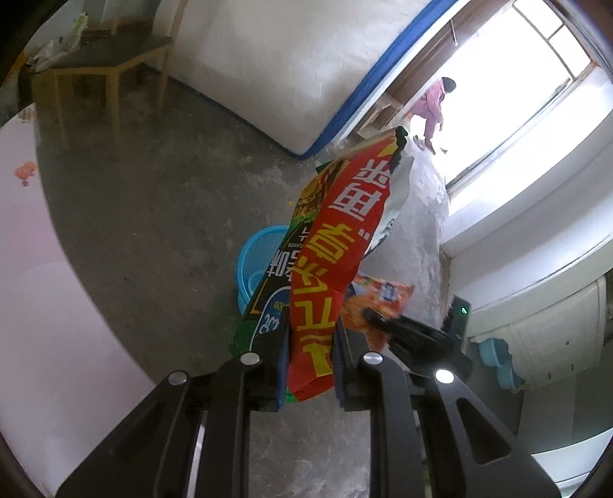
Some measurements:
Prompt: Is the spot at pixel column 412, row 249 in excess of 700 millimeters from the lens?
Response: yes

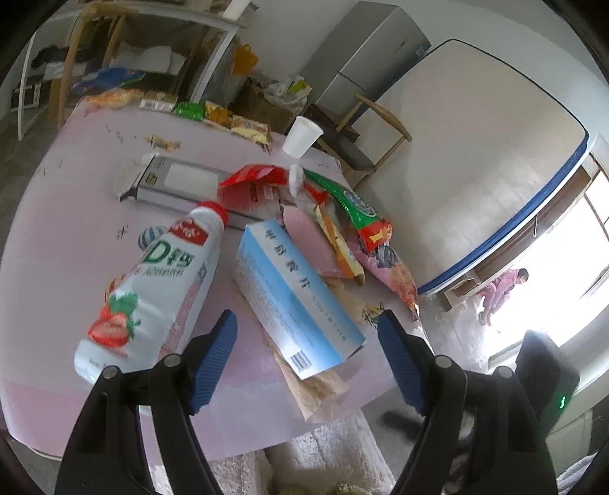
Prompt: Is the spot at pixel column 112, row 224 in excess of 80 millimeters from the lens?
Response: yes

